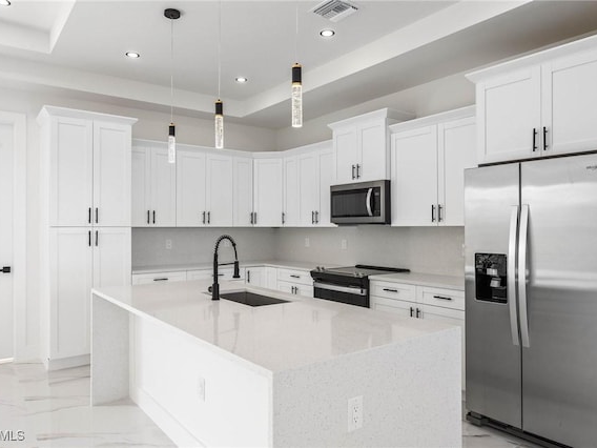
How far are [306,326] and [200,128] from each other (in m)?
4.17

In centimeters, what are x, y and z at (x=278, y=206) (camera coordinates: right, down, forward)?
(-26, -22, 565)

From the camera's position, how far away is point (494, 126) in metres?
3.03

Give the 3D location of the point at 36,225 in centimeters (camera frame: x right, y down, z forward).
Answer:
(-267, 2, 451)

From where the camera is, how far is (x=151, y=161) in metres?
4.94

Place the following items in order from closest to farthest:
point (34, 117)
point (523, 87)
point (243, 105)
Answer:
1. point (523, 87)
2. point (34, 117)
3. point (243, 105)

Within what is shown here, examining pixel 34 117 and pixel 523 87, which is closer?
pixel 523 87

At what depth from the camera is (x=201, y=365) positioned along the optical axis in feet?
8.48

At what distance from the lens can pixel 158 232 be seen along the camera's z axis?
534cm

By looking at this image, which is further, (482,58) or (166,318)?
(482,58)

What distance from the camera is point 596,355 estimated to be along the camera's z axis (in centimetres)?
245

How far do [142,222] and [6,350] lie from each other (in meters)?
1.82

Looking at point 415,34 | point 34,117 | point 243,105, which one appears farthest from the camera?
point 243,105

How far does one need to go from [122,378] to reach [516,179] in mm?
3138

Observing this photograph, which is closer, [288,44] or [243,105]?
[288,44]

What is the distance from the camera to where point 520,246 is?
2.71 metres

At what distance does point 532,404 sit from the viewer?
8.92 ft

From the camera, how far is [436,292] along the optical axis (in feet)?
11.7

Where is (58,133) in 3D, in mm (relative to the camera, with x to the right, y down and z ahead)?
(-2241, -848, 4135)

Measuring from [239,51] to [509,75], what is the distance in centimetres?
224

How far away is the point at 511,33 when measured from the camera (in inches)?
126

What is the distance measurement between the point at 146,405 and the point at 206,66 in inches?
121

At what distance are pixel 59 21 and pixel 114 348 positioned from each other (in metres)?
2.63
